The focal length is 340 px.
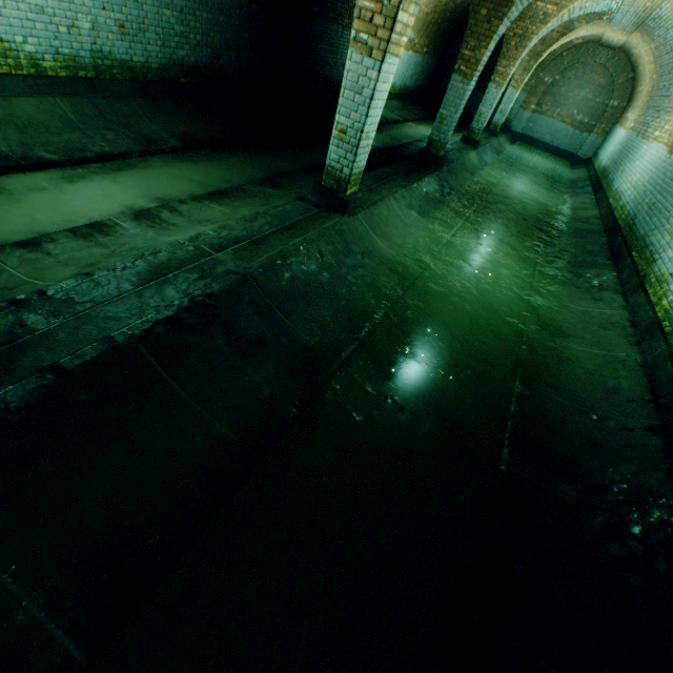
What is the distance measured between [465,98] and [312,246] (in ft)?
21.3

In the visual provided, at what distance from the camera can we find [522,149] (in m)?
17.8

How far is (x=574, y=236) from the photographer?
8359mm

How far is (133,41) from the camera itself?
19.7 feet

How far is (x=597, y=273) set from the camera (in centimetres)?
643

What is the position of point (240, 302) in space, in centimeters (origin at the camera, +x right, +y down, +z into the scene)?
(-91, -32, 320)

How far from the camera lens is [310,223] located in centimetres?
452

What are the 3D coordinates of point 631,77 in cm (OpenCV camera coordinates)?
(1392, -1223, 1588)

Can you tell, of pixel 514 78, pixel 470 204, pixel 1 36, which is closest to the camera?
pixel 1 36

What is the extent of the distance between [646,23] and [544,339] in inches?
515

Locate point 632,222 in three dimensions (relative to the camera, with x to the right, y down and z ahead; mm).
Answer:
(6605, -2546, 7508)

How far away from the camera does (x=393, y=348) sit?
3879 mm

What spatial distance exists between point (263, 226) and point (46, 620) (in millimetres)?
3735

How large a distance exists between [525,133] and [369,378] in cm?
2236

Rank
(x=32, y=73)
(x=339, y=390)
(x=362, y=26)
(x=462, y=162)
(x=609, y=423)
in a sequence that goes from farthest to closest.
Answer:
(x=462, y=162), (x=32, y=73), (x=362, y=26), (x=609, y=423), (x=339, y=390)

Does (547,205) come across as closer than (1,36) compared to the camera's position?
No

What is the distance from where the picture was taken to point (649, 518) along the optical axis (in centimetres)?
264

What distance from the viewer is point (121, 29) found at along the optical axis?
5777mm

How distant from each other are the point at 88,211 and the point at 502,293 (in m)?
6.07

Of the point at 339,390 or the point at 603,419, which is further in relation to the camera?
the point at 603,419

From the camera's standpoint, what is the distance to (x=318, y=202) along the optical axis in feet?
16.6

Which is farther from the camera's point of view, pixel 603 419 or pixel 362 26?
pixel 362 26

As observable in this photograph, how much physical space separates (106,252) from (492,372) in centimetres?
446
